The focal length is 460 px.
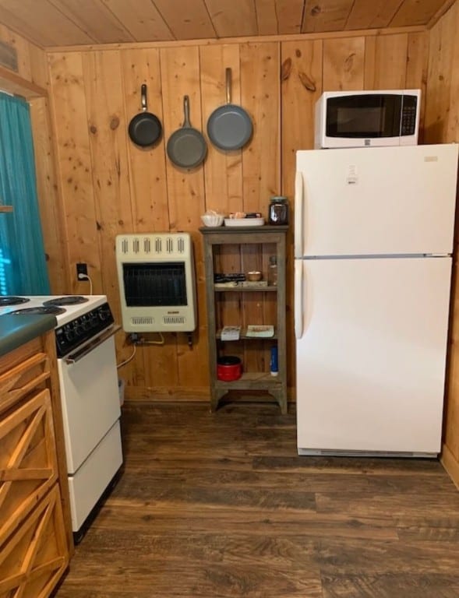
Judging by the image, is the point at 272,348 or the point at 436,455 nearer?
the point at 436,455

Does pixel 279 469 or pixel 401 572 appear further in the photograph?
pixel 279 469

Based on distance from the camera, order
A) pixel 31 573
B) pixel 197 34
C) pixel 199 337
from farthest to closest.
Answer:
pixel 199 337 > pixel 197 34 > pixel 31 573

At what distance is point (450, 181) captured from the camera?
2160mm

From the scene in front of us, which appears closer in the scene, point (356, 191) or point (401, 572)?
point (401, 572)

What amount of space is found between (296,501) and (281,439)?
0.58m

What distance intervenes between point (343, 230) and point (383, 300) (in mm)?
404

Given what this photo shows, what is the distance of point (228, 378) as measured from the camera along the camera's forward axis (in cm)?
309

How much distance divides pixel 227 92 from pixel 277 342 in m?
1.64

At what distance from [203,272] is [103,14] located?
1.55 m

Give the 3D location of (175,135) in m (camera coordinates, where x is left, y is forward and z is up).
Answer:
(0.34, 2.93, 1.03)

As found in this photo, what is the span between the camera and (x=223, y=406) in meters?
3.20

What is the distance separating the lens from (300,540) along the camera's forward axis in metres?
1.92

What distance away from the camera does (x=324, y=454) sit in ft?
8.40

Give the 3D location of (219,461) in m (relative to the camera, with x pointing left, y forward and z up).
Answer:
(0.06, 2.54, -0.89)

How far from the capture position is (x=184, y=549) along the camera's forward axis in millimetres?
1896

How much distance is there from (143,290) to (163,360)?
58 cm

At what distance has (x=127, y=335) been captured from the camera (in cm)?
325

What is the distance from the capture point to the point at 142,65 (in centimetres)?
288

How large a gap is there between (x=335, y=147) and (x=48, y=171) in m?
1.80

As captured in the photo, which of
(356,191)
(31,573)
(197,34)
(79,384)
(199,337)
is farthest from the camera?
(199,337)

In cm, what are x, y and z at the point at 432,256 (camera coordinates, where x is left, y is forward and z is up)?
(-98, 224, 21)

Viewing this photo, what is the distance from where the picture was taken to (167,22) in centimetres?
252
